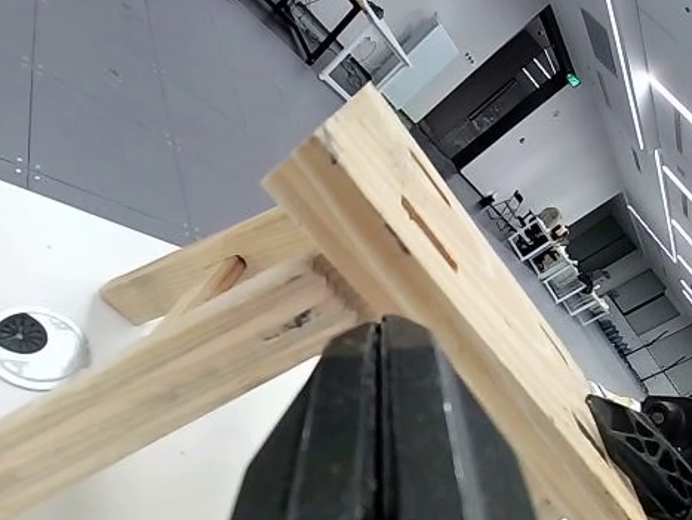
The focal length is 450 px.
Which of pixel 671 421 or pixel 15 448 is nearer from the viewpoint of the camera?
pixel 15 448

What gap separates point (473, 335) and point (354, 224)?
0.05 metres

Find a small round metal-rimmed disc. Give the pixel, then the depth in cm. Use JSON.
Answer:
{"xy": [31, 348], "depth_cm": 30.2}

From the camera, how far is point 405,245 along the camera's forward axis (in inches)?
4.50

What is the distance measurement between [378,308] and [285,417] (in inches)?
2.20

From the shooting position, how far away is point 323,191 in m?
0.11

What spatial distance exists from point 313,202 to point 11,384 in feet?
0.91

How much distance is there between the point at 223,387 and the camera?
6.35 inches

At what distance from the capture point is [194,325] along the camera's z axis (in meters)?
0.15

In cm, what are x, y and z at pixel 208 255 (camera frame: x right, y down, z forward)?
(-10.0, -0.3, 33.3)

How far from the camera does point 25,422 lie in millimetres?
175

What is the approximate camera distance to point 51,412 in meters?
0.17

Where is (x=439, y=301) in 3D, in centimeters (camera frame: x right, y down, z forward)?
(2.5, 1.1, 11.9)

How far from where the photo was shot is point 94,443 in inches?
6.86

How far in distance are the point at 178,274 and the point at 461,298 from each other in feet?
0.89

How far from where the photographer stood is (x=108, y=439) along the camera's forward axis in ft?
0.57

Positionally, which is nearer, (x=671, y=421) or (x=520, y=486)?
(x=520, y=486)

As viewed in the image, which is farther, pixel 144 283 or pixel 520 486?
pixel 144 283
